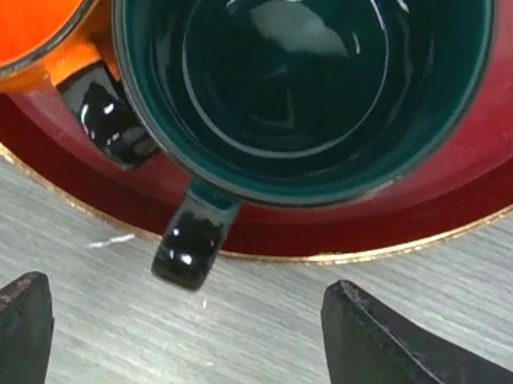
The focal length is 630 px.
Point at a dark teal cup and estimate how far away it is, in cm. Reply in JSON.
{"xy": [306, 0], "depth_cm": 17.4}
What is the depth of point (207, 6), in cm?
17.6
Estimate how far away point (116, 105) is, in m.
0.161
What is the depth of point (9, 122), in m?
0.226
